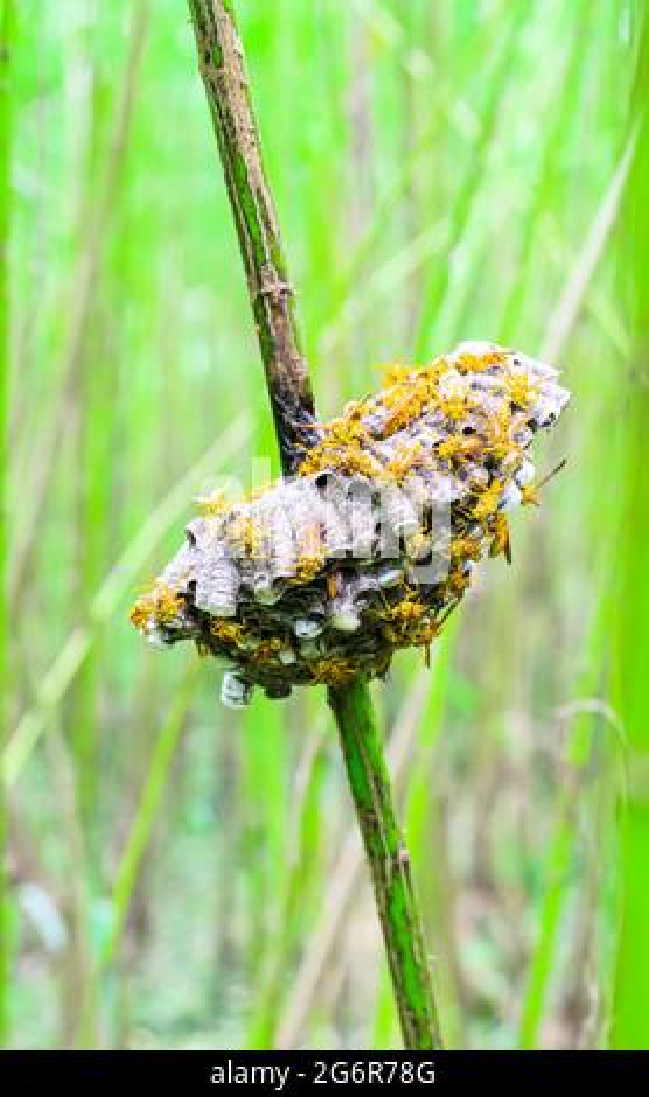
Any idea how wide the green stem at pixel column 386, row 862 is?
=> About 0.9 cm.
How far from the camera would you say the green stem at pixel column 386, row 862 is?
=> About 48.8 cm.
